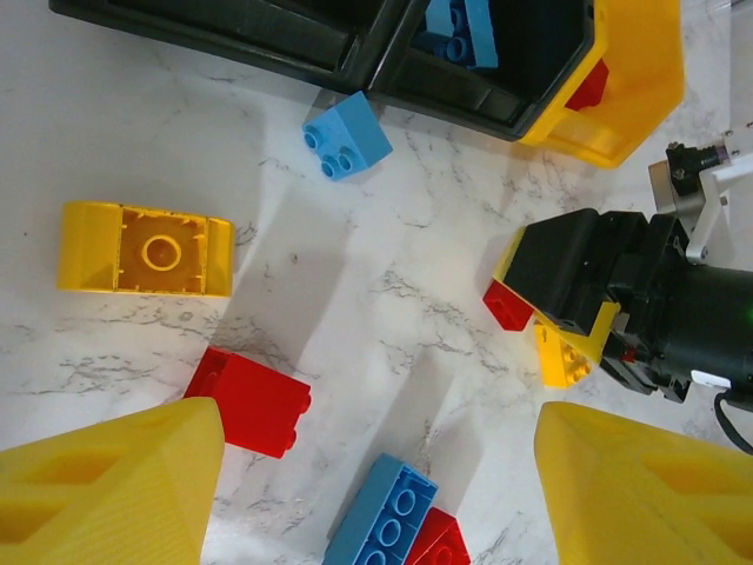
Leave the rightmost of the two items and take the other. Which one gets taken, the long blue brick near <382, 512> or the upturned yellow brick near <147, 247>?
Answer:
the upturned yellow brick
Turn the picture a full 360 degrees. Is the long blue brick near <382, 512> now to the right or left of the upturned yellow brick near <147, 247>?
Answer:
right
